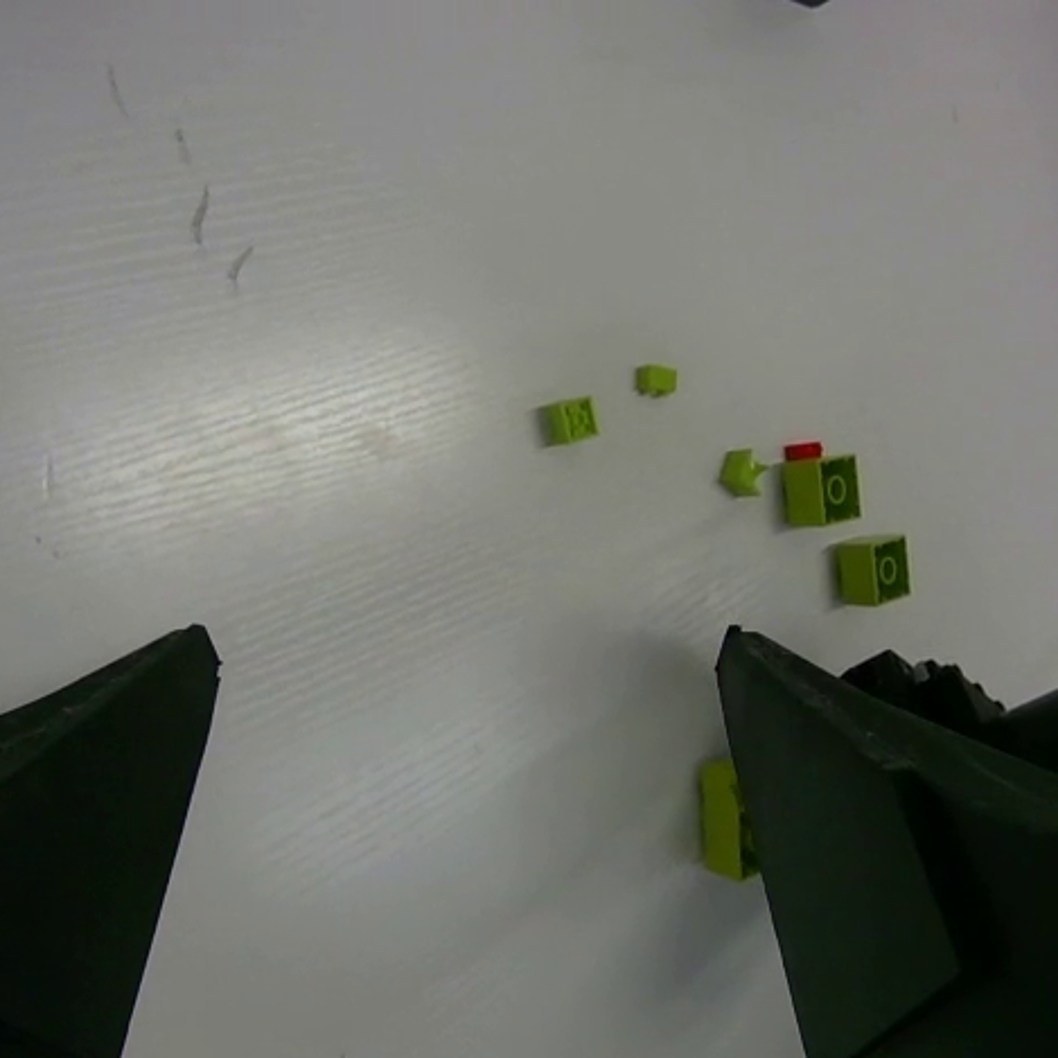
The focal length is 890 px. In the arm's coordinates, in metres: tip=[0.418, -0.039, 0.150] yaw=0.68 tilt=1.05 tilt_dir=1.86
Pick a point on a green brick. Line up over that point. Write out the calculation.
Green brick: pixel (871, 565)
Going straight down, the gripper lands at: (218, 631)
Offset right in the picture ≈ 0.317 m
Offset up in the picture ≈ 0.024 m
Picture right, in the arm's axes = (cos(yaw), sin(yaw)) = (cos(0.68), sin(0.68)) = (0.778, 0.629)
Picture up, in the arm's axes = (-sin(yaw), cos(yaw)) = (-0.629, 0.778)
Move = offset right × picture right + offset up × picture up = 0.317 × (0.778, 0.629) + 0.024 × (-0.629, 0.778) = (0.232, 0.218) m
New position = tip + move = (0.418, -0.039) + (0.232, 0.218) = (0.650, 0.179) m
Distance to move = √(0.232² + 0.218²) = 0.318 m
Lined up already (within 0.02 m)? 0.318 ≥ 0.02, so no
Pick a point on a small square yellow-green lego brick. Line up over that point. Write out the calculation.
Small square yellow-green lego brick: pixel (727, 840)
Going straight down, the gripper lands at: (218, 631)
Offset right in the picture ≈ 0.218 m
Offset up in the picture ≈ -0.096 m
Picture right, in the arm's axes = (cos(yaw), sin(yaw)) = (cos(0.68), sin(0.68)) = (0.778, 0.629)
Picture up, in the arm's axes = (-sin(yaw), cos(yaw)) = (-0.629, 0.778)
Move = offset right × picture right + offset up × picture up = 0.218 × (0.778, 0.629) + (-0.096) × (-0.629, 0.778) = (0.230, 0.062) m
New position = tip + move = (0.418, -0.039) + (0.230, 0.062) = (0.648, 0.023) m
Distance to move = √(0.230² + 0.062²) = 0.238 m
Lined up already (within 0.02 m)? 0.238 ≥ 0.02, so no
